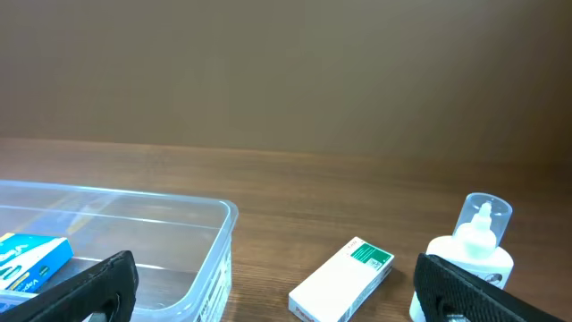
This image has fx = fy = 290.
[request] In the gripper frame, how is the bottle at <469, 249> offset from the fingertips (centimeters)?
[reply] Shift 14.4cm right, 8.4cm down and 10.3cm forward.
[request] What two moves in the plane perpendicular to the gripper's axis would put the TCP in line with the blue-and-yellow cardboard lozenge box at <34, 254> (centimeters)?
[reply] It's 26.2cm left and 14.4cm down.
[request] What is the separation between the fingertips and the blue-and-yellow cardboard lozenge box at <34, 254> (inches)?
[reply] I'd put it at 13.3in.
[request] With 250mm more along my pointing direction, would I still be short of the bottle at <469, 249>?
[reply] no
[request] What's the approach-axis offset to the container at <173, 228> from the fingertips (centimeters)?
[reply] Something like 17.3cm.
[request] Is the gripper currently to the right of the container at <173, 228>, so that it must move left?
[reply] yes
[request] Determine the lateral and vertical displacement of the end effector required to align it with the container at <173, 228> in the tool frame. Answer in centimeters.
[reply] You'd move 11.6cm left and 12.0cm down.
